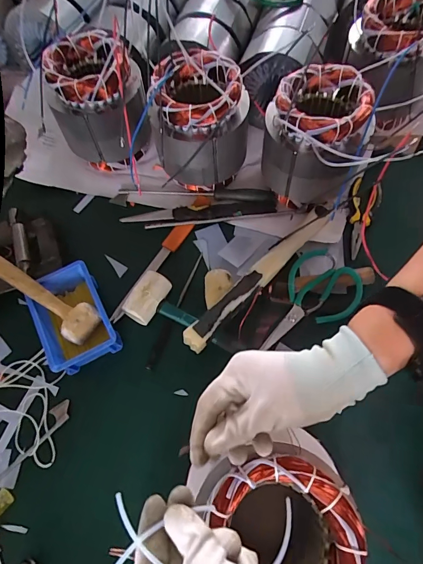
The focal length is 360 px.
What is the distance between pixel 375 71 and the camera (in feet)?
1.692

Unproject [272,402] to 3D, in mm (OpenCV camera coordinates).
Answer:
(48, 94, 280)

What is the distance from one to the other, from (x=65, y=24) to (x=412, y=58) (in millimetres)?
646

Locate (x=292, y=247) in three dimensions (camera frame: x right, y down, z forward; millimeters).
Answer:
(128, -54, 567)

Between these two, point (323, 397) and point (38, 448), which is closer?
point (323, 397)

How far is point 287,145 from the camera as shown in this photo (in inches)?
20.65

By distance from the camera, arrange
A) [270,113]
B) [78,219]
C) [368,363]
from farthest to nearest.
[78,219] > [270,113] > [368,363]

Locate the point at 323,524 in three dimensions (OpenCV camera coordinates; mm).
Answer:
(103, 223, 332)

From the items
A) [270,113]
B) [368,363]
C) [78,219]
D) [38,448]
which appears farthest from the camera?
[78,219]

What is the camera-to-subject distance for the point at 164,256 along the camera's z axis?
1.990ft

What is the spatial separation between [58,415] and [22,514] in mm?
127

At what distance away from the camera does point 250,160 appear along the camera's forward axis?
2.247ft

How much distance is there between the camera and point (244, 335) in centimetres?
53.6

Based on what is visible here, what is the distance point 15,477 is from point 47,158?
53.5 cm

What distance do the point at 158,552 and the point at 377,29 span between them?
708mm

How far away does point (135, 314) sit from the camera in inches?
20.78

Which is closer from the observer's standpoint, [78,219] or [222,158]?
[222,158]

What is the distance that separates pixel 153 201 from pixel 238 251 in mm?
184

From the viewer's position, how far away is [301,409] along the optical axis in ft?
0.897

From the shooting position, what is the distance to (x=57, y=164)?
0.672 metres

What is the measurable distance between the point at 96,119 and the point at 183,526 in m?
0.562

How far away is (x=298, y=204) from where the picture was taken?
60.0 centimetres

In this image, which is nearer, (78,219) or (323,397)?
(323,397)
